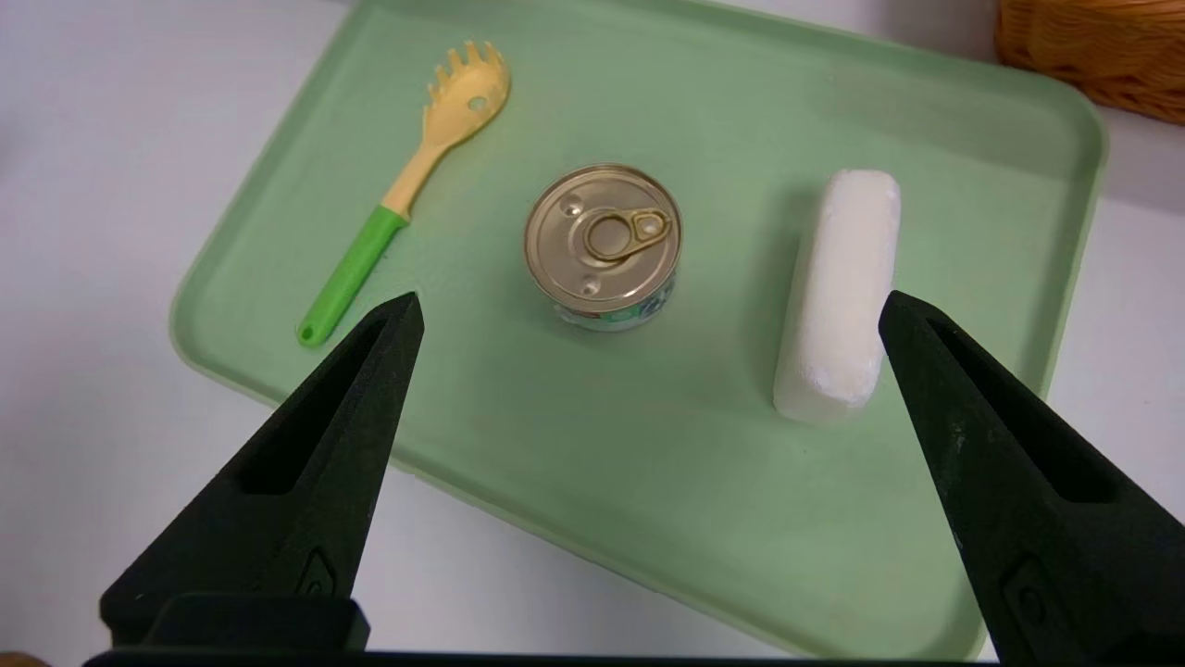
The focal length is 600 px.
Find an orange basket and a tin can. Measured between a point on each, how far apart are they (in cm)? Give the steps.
Orange basket: at (1104, 44), depth: about 23.3 cm
Tin can: at (603, 223), depth: about 25.1 cm
Gap in the image plane: about 20.7 cm
Depth gap = 25.1 - 23.3 = 1.8 cm
Distance = sqrt(gap in the image plane^2 + depth gap^2) = sqrt(20.7^2 + 1.8^2) = 20.8 cm
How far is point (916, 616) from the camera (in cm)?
22.1
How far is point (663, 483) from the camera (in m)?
0.249
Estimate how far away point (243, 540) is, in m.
0.066
